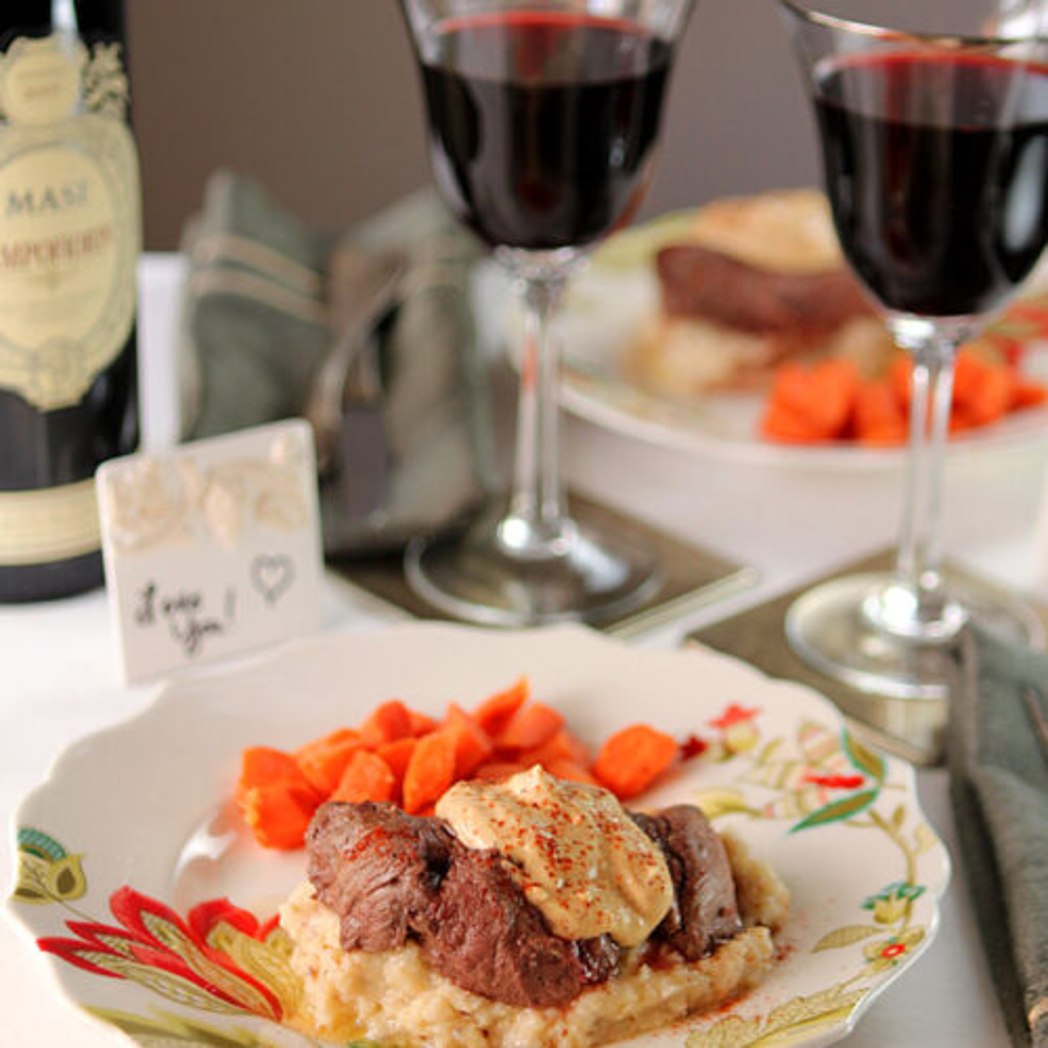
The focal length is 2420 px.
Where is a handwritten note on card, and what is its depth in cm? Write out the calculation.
Position in the image: (212, 548)
Edge pixels: (124, 675), (302, 422)
Span in pixels = √((302 - 124)² + (675 - 422)²) = 309 px
Physical span ≈ 8.6 cm
Depth = focal length × physical span / span in pixels = 2420 × 8.6 / 309 = 67.4 cm
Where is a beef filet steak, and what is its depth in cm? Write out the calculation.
Position in the image: (491, 904)
Edge pixels: (311, 879), (738, 921)
Span in pixels = √((738 - 311)² + (921 - 879)²) = 429 px
Physical span ≈ 9.3 cm
Depth = focal length × physical span / span in pixels = 2420 × 9.3 / 429 = 52.5 cm
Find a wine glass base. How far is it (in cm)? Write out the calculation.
Position in the image: (533, 579)
Edge pixels: (407, 577), (659, 575)
Span in pixels = √((659 - 407)² + (577 - 575)²) = 252 px
Physical span ≈ 7.6 cm
Depth = focal length × physical span / span in pixels = 2420 × 7.6 / 252 = 73.0 cm
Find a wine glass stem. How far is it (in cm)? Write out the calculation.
Position in the image: (537, 424)
Edge pixels: (533, 556), (541, 269)
Span in pixels = √((541 - 533)² + (556 - 269)²) = 287 px
Physical span ≈ 8.7 cm
Depth = focal length × physical span / span in pixels = 2420 × 8.7 / 287 = 73.4 cm
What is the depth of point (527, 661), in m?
0.64
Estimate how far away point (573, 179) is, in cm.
67.8
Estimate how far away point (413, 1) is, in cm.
67.3
